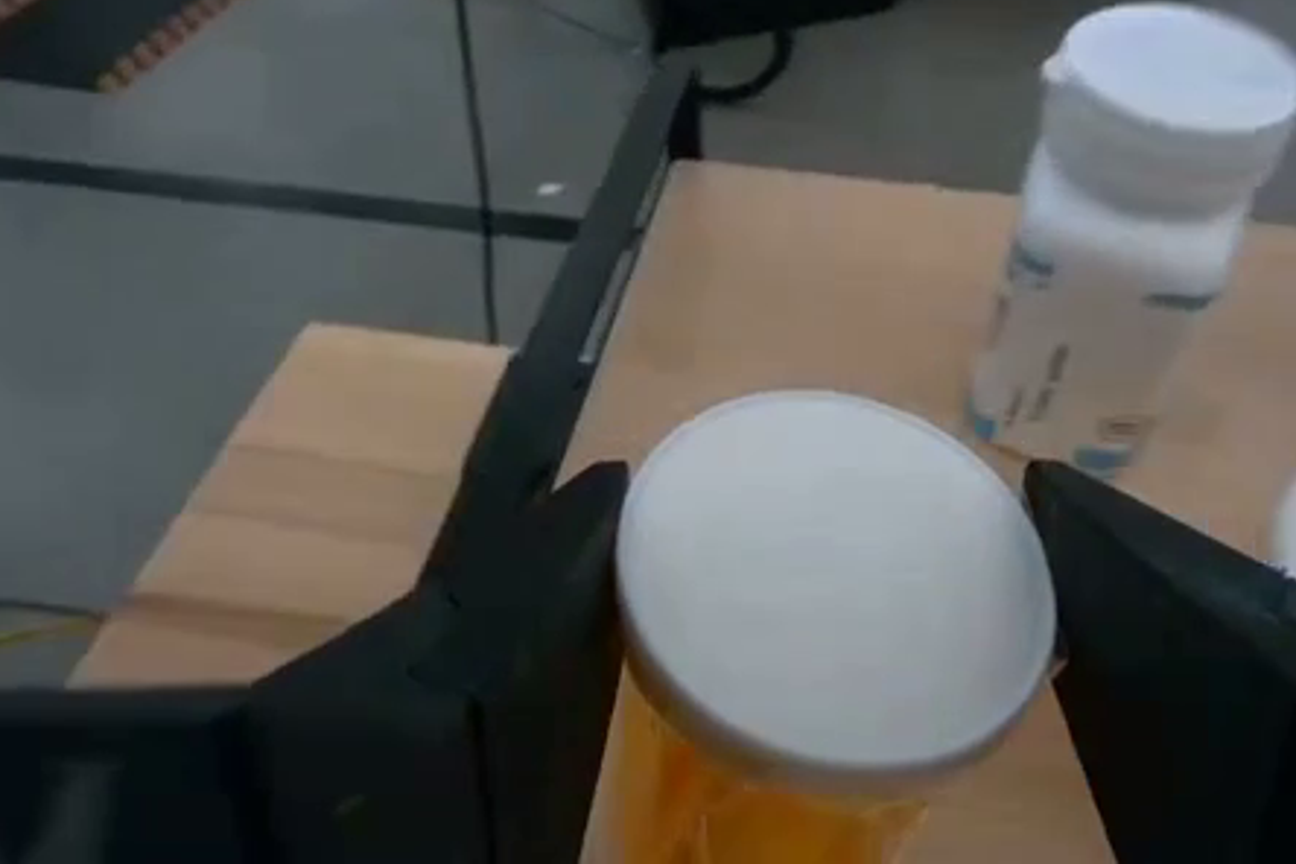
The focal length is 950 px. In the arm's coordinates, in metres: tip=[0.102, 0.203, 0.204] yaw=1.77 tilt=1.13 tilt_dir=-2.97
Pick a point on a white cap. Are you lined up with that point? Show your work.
White cap: at (824, 579)
Going straight down, the gripper lands at: (835, 511)
Offset right in the image ~ -0.003 m
Offset up in the image ~ -0.016 m
Image right, in the arm's axes = (cos(yaw), sin(yaw)) = (cos(1.77), sin(1.77)) = (-0.198, 0.980)
Image up, in the arm's axes = (-sin(yaw), cos(yaw)) = (-0.980, -0.198)
Move = offset right * image right + offset up * image up = -0.003 * (-0.198, 0.980) + (-0.016) * (-0.980, -0.198) = (0.016, 0.000) m
Target = tip + move = (0.102, 0.203) + (0.016, 0.000) = (0.118, 0.203) m
Distance to move = sqrt(0.016**2 + 0.000**2) = 0.016 m
Lined up (within 0.02 m)? 0.016 < 0.02, so yes
